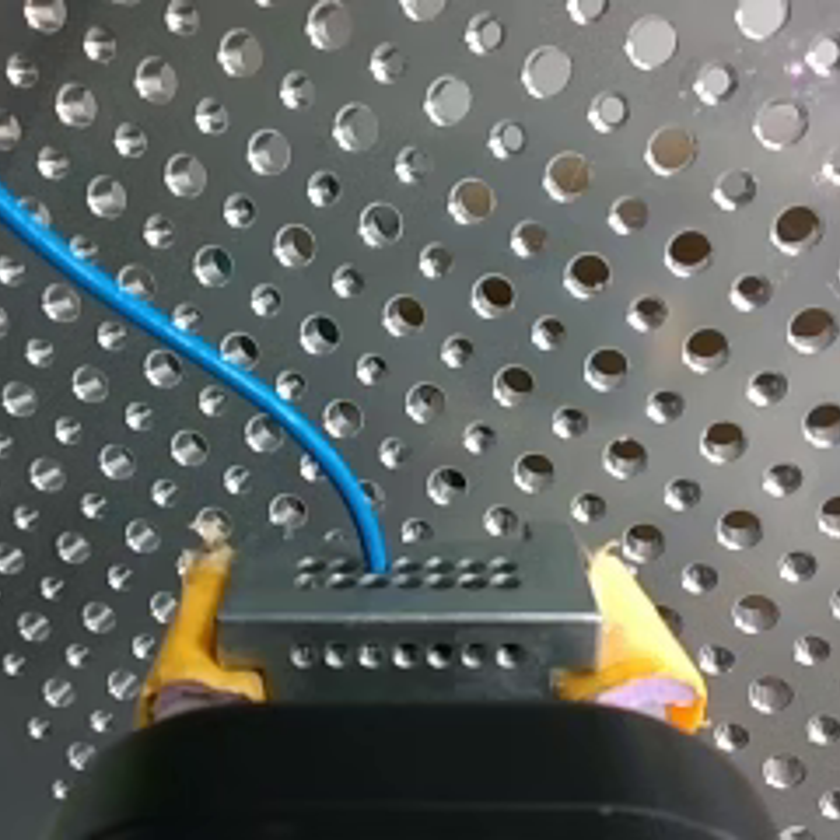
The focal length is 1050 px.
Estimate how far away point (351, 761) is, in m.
0.080
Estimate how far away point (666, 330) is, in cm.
21.6
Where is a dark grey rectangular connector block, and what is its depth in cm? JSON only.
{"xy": [460, 628], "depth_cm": 10.9}
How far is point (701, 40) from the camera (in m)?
0.197
